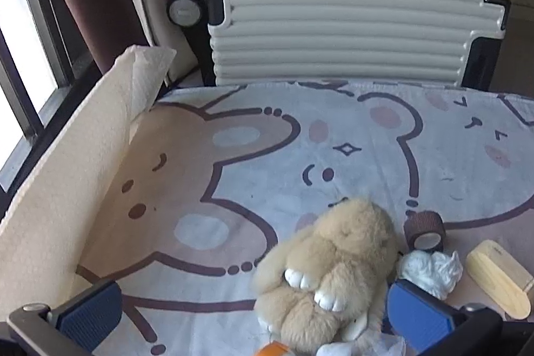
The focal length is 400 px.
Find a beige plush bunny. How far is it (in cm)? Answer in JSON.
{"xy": [320, 286], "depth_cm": 33.1}
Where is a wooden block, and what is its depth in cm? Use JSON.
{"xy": [491, 266], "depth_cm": 34.6}
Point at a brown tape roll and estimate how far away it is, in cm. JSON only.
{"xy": [425, 227], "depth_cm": 38.2}
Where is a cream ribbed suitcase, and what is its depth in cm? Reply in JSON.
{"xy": [287, 12], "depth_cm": 55.4}
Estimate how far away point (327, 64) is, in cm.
61.4
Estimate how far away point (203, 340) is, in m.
0.366
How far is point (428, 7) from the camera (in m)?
0.523
